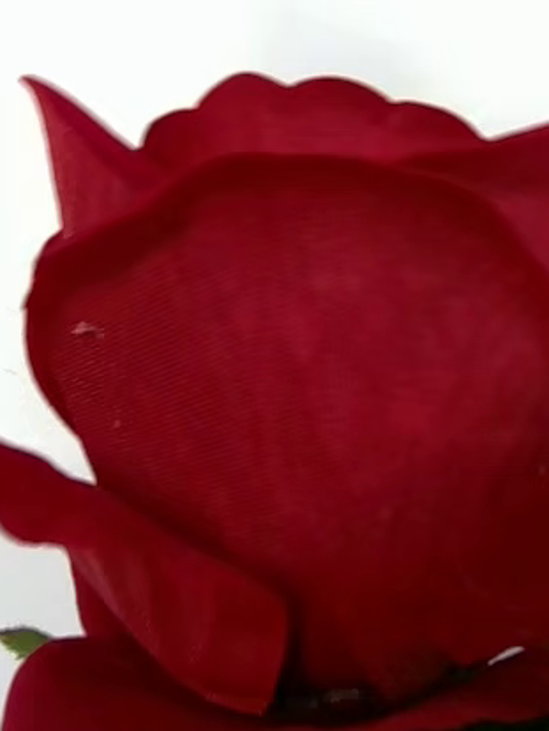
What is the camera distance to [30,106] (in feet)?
0.561

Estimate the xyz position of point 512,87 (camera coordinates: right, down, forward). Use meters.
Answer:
(0.056, -0.066, 0.155)

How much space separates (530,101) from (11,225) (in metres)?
0.127

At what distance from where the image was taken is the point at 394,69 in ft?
0.523

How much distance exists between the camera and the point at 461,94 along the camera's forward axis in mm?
157

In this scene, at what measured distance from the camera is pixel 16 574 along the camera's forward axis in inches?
6.50

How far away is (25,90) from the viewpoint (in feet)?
0.563

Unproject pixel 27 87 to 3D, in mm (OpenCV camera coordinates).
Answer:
(-60, -68, 169)

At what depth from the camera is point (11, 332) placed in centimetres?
16.8

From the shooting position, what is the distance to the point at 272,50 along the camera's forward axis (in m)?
0.164

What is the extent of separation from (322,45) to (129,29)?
0.158 feet

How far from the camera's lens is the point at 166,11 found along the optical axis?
0.168 meters

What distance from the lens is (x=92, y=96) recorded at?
0.554 feet

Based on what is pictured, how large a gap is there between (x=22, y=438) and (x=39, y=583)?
0.033 metres

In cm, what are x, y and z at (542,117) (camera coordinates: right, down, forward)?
(6.3, -5.8, 15.4)
